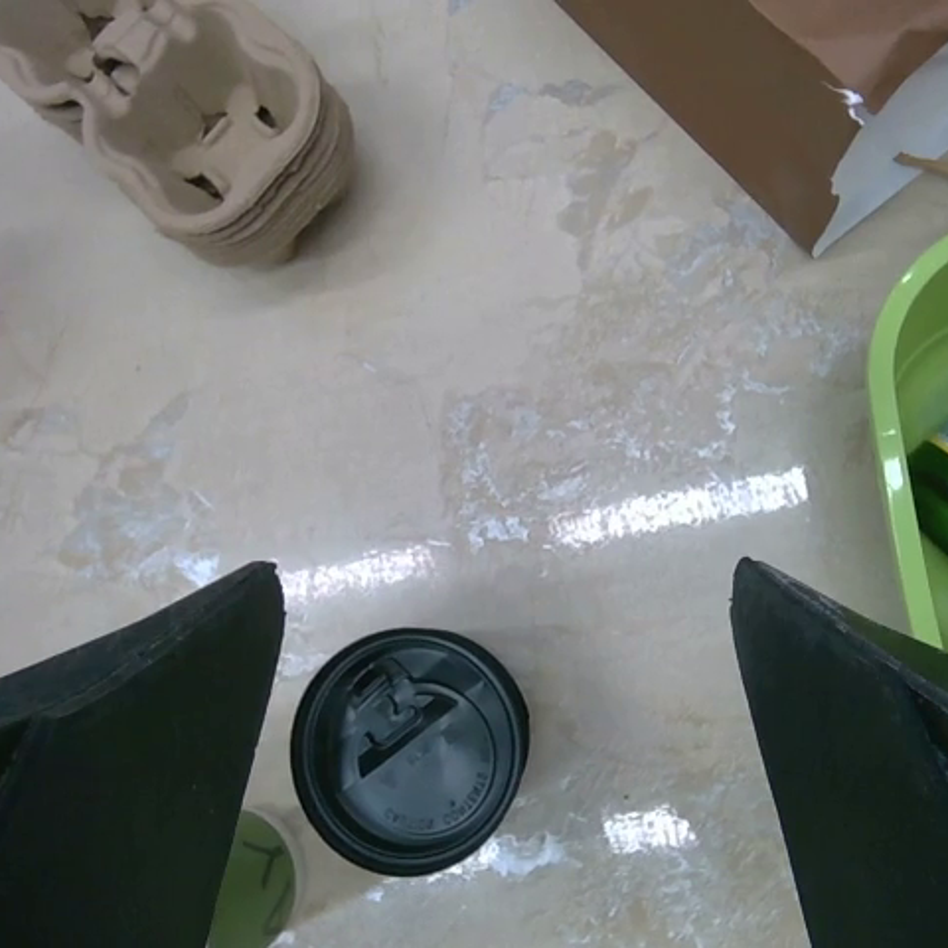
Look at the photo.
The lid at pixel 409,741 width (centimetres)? I'd say 9.4 centimeters.
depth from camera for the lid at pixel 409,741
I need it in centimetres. Its depth is about 31.5 centimeters.
